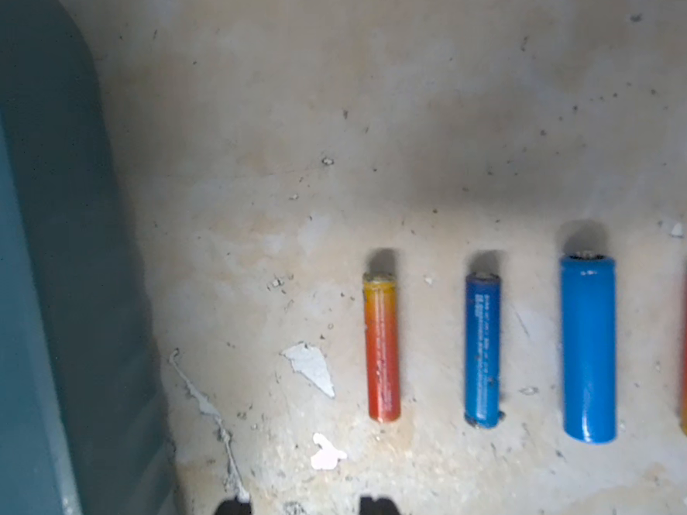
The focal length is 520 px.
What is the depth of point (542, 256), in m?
0.154
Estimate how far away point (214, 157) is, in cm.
16.9
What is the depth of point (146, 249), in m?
0.177
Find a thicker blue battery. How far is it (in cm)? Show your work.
Location: (589, 273)
Opposite edges: (587, 254), (591, 442)
Apparent size = √((591 - 587)² + (442 - 254)²) = 188 px
Physical size ≈ 5.0 cm
Distance = focal length · physical size / apparent size = 520 · 5.0 / 188 = 13.8 cm
